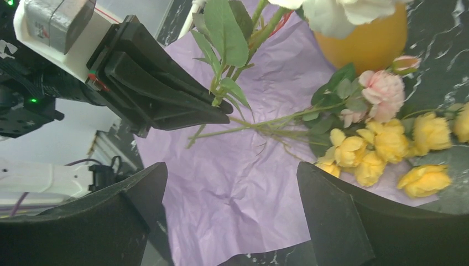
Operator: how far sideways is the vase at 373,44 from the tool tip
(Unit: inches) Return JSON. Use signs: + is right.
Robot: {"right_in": 7.6}
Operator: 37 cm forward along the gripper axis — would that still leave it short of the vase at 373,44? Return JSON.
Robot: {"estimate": false}
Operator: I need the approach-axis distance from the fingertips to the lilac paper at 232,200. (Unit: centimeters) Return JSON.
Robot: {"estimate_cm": 12.4}
